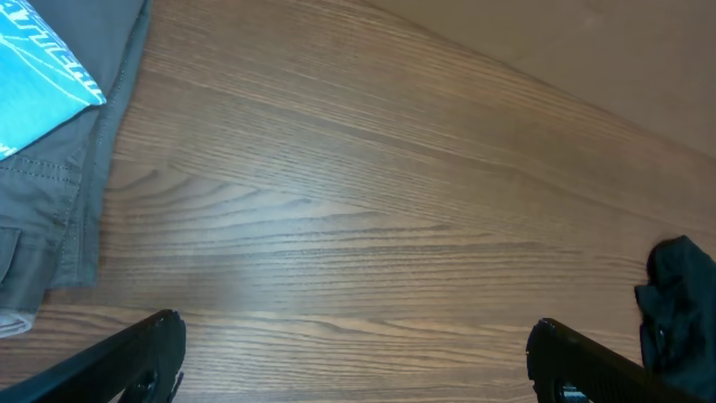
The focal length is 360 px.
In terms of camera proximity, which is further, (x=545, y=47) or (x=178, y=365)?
(x=545, y=47)

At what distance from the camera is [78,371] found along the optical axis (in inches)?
2.42

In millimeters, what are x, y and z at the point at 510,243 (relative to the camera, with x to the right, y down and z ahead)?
(211, 57, 505)

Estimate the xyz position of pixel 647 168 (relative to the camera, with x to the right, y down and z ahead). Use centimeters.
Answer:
(54.4, -6.4, 68.0)

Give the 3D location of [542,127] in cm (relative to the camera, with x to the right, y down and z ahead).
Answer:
(28.3, -11.7, 56.1)

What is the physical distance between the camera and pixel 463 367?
1.472ft

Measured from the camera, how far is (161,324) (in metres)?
0.085

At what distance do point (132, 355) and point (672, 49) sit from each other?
626 millimetres

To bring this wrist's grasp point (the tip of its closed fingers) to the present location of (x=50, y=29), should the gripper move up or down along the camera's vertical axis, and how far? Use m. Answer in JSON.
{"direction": "up", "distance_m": 0.140}

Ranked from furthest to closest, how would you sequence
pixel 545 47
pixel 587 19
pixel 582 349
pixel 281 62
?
pixel 545 47
pixel 587 19
pixel 281 62
pixel 582 349

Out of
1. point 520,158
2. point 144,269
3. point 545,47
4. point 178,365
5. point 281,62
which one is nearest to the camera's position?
point 178,365

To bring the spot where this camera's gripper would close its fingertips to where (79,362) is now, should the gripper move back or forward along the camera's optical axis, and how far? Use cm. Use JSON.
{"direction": "back", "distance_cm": 3.1}

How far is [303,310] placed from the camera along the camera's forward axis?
37.2cm

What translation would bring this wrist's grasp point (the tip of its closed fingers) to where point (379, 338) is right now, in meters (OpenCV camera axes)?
(0.024, 0.118, 0.309)

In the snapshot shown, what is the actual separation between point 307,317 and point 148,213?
0.589ft

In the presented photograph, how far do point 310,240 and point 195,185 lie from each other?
0.408ft

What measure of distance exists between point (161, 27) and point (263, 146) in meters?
0.144

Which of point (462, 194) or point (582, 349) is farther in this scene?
point (462, 194)

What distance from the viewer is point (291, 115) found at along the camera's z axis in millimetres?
388

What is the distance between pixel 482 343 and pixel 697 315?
446mm

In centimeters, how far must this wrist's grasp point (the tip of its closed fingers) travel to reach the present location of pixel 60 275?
25.0

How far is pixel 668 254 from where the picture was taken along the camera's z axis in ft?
2.118

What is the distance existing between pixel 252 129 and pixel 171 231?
125 mm

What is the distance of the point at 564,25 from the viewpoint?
436 mm

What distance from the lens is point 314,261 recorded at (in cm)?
38.2

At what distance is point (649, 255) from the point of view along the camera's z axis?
65.1 centimetres

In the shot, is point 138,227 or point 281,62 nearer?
point 138,227
